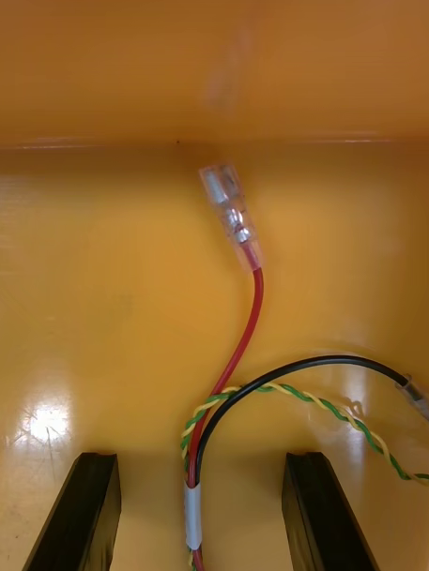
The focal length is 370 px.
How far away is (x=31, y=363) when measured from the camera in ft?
0.30

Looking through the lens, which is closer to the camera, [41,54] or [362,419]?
[41,54]

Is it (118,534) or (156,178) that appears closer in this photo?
(156,178)

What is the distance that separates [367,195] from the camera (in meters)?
0.08

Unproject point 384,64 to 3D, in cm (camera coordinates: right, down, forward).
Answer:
(3.3, -4.4, 7.3)

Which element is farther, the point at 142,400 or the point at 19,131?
the point at 142,400

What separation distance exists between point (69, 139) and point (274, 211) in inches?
1.79

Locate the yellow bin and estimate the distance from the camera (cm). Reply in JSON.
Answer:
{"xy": [42, 422], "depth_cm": 9.6}

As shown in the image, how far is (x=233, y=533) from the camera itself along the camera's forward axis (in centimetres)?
11.1

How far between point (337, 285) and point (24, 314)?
0.243ft

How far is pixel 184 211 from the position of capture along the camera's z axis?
80 millimetres

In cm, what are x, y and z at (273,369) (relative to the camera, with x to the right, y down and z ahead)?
(1.5, 2.1, 9.4)

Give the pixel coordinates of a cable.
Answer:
[252, 313]

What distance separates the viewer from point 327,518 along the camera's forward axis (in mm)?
80

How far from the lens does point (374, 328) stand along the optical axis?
0.09 meters

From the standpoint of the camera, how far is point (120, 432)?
9.8cm

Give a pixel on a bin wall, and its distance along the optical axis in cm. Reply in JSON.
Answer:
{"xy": [210, 69], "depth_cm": 7.2}

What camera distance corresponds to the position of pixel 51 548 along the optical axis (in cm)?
7.3

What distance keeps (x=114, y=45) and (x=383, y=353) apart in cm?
9.2

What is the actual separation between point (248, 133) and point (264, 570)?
0.13 meters
